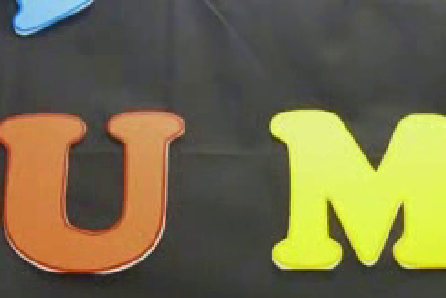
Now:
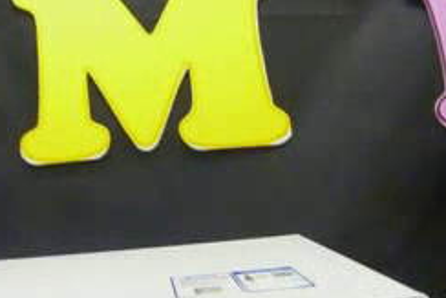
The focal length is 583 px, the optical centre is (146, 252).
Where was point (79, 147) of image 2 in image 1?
[318, 258]
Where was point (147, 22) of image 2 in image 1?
[373, 160]
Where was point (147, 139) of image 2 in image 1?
[369, 256]
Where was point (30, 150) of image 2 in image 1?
[280, 257]
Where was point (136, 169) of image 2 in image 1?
[358, 278]
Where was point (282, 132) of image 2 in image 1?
out of view
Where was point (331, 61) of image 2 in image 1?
out of view
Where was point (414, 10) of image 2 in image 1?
out of view
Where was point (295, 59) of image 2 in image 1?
out of view
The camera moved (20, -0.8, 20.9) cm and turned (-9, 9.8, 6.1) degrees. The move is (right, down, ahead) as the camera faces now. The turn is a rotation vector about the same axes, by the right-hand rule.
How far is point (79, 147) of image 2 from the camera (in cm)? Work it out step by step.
Same point in image 1: (318, 258)
Lens distortion: too large to triangulate
Depth ≈ 73.9 cm
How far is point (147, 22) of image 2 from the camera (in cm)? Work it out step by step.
Same point in image 1: (373, 160)
Lens distortion: too large to triangulate
Depth ≈ 73.5 cm
